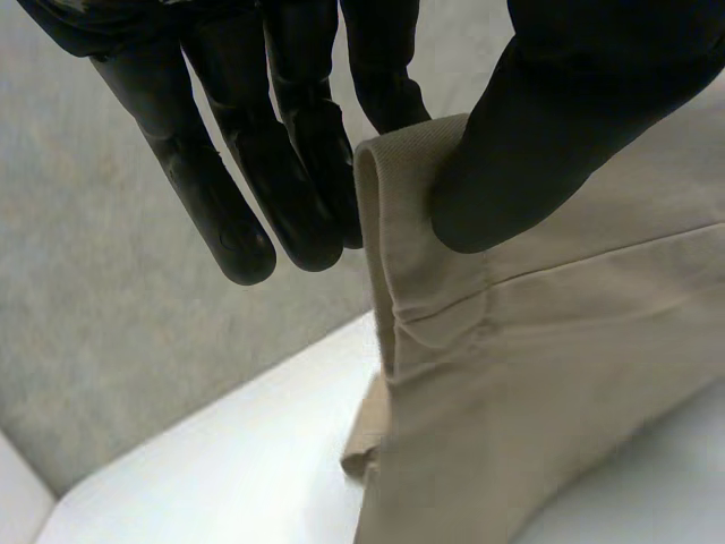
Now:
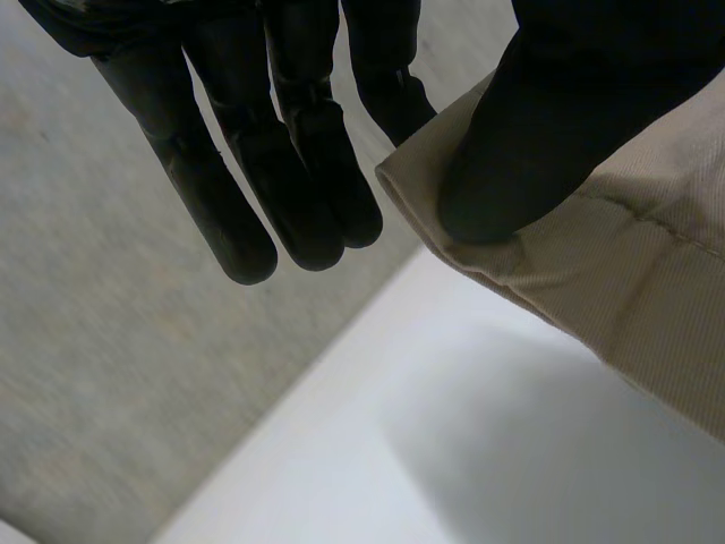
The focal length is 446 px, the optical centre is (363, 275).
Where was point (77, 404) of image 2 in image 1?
[76, 364]
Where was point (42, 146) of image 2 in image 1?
[116, 193]
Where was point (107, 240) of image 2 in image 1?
[136, 264]
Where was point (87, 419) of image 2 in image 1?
[79, 377]
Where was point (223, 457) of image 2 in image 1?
[161, 427]
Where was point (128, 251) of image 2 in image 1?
[147, 274]
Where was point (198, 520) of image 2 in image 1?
[140, 464]
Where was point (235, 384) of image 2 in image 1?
[186, 381]
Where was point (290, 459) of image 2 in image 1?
[218, 441]
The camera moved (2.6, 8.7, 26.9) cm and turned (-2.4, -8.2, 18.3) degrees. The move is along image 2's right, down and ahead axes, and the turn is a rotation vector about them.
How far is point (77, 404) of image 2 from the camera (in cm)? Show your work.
In image 1: (76, 364)
Lens distortion: small
With the camera's turn undone = (76, 364) rotated by (2.4, 8.2, -18.3) degrees = (196, 408)
Disparity in x = 196 - 77 = 119 px
Pixels from centre = 196 - 363 = -167 px
Depth = (focal length · move right - pixels from centre · move ahead) / disparity = (446 · 2.6 - (-167) · 26.9) / 119 = (1159.6 - (-4492.3)) / 119 = 5651.9 / 119 = 47.5 cm
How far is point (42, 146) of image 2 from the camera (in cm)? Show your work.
In image 1: (116, 193)
Lens distortion: small
With the camera's turn undone = (116, 193) rotated by (2.4, 8.2, -18.3) degrees = (177, 247)
Disparity in x = 177 - 42 = 135 px
Pixels from centre = 177 - 363 = -186 px
Depth = (focal length · move right - pixels from centre · move ahead) / disparity = (446 · 2.6 - (-186) · 26.9) / 135 = (1159.6 - (-5003.4)) / 135 = 6163 / 135 = 45.7 cm
